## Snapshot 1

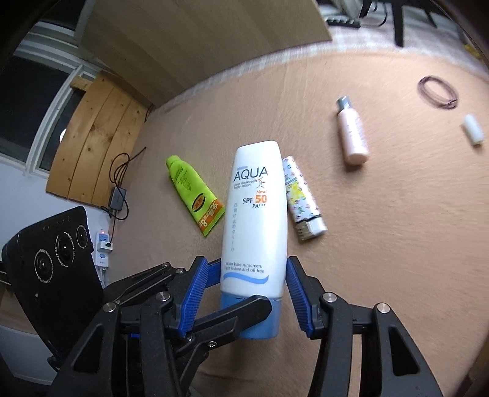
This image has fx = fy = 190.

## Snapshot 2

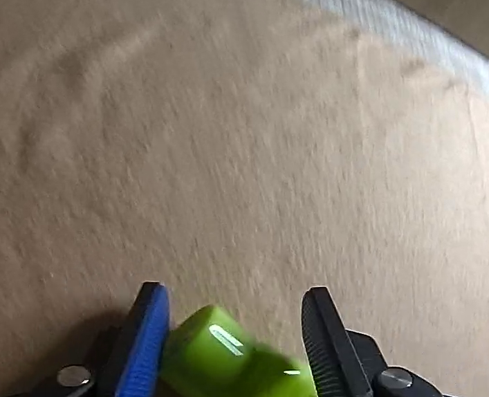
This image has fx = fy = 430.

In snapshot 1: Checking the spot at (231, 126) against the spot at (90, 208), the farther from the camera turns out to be the spot at (90, 208).
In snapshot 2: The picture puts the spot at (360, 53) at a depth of 8.3 inches.
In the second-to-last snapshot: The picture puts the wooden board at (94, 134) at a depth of 16.7 inches.
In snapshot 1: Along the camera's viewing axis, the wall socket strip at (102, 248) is 17.3 inches out.
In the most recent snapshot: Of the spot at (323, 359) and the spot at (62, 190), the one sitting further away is the spot at (62, 190).
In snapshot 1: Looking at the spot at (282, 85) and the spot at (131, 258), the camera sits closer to the spot at (282, 85).
